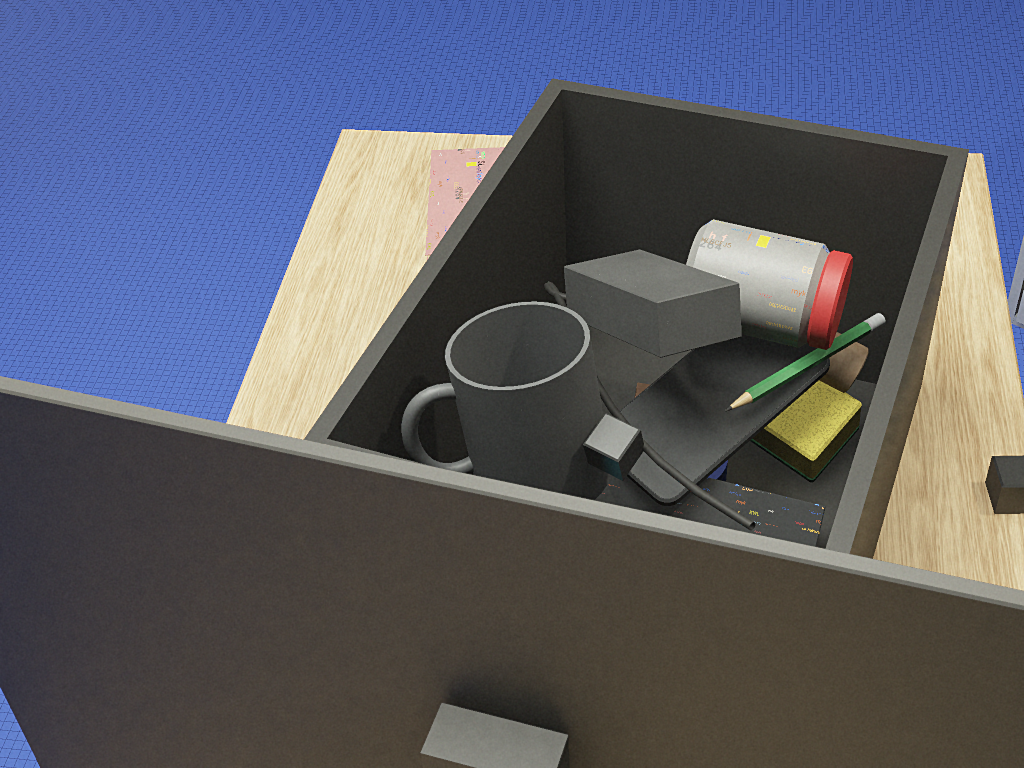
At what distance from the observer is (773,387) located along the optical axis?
38.06 inches

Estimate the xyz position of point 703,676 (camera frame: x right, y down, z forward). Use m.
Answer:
(0.071, 0.108, 0.537)

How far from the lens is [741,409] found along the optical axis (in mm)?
979

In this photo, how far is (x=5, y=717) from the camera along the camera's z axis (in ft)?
6.496

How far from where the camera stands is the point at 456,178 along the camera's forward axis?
52.44 inches

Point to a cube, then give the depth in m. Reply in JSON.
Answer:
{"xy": [614, 446], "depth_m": 0.847}

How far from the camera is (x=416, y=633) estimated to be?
57.8cm

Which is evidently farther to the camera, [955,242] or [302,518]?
[955,242]

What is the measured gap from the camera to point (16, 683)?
2.368 ft

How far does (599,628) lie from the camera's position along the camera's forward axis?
537mm

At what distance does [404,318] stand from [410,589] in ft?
1.117

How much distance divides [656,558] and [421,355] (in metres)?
0.433

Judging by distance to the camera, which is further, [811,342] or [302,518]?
[811,342]

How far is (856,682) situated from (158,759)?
380 millimetres

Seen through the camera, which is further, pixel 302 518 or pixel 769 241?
pixel 769 241

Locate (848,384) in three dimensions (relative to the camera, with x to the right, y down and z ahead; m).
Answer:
(0.238, 0.000, 1.025)

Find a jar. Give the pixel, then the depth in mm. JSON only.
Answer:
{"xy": [777, 281], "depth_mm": 947}

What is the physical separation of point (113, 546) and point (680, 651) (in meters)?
0.242

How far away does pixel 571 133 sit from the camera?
3.537 feet
